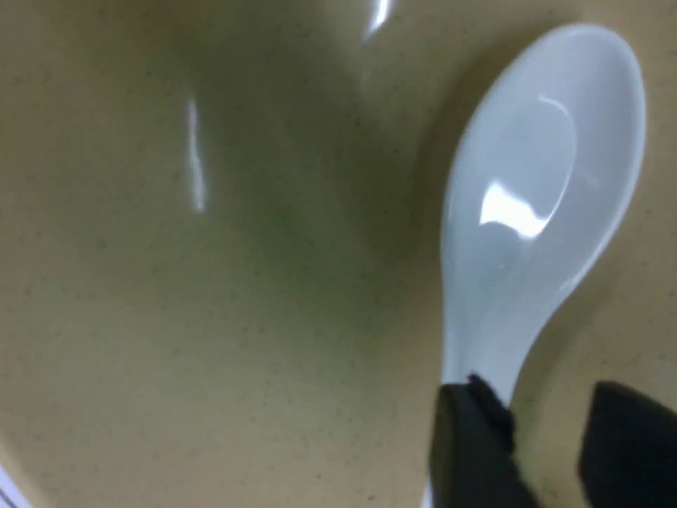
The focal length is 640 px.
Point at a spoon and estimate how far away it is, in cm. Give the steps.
Pixel: (552, 142)
Edge pixels: (449, 179), (612, 235)
Apparent size = sqrt((612 - 449)^2 + (235 - 179)^2) = 172 px
Actual size: about 4.3 cm
Depth = focal length * actual size / apparent size = 640 * 4.3 / 172 = 16.0 cm
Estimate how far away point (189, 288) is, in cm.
15.3
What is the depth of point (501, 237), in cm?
16.6
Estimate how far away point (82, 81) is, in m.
0.132
